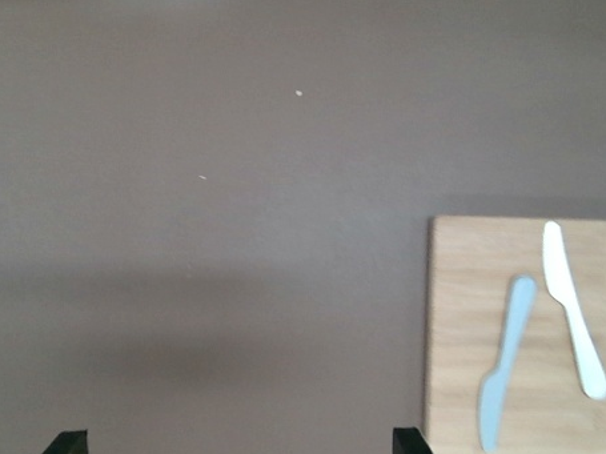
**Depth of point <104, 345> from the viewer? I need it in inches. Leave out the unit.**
19.4

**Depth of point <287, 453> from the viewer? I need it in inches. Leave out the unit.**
19.5

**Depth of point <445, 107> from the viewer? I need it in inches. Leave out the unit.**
20.6

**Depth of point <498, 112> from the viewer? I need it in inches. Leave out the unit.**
20.7

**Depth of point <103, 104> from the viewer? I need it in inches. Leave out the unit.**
19.9

